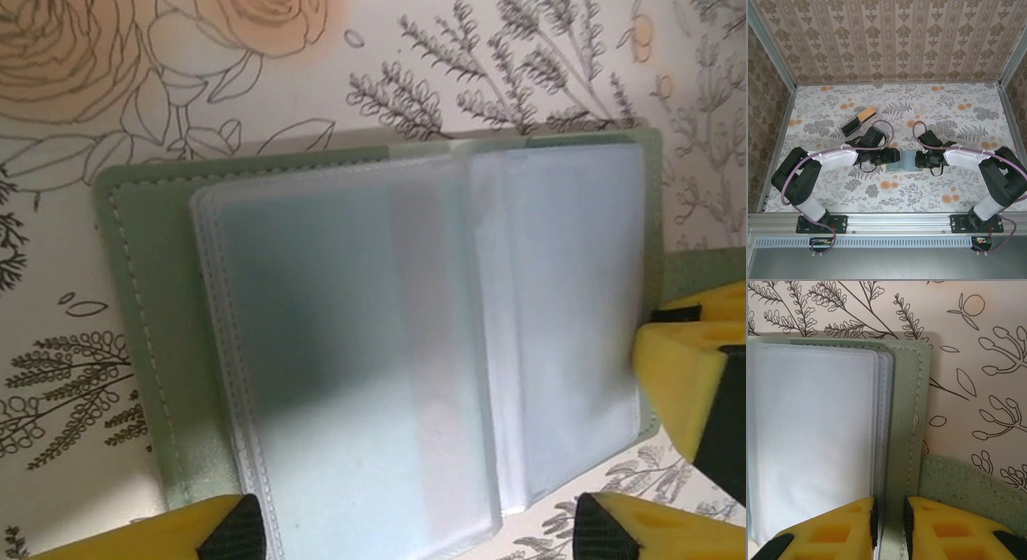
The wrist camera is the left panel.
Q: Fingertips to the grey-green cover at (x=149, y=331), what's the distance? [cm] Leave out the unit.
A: 5.9
